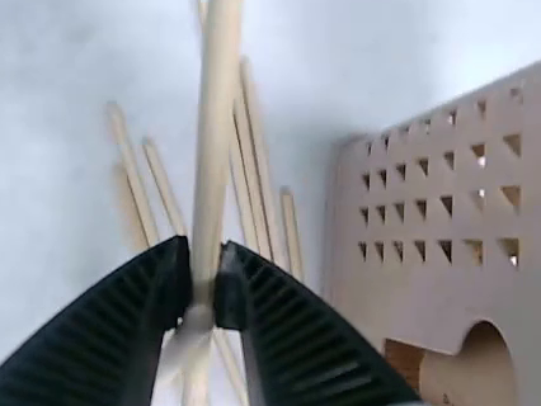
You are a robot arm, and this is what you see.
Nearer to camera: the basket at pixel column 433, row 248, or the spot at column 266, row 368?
spot at column 266, row 368
